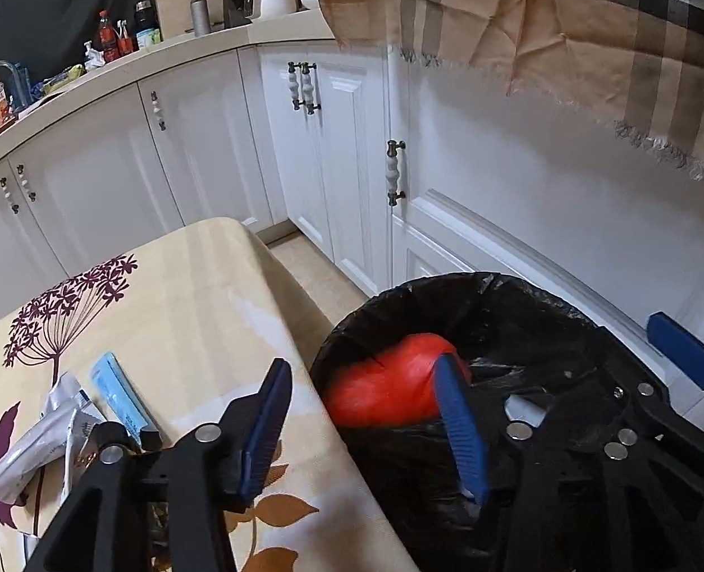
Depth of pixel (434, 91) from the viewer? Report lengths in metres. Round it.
It's 0.40m away.

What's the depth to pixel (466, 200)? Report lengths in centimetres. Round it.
Maybe 45cm.

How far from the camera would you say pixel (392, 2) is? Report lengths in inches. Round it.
12in.

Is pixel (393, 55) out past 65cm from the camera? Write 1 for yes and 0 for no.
0

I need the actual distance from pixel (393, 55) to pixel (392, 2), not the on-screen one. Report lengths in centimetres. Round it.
Roughly 12cm in a straight line.

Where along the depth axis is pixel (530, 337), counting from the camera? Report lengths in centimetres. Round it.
Looks like 31cm.

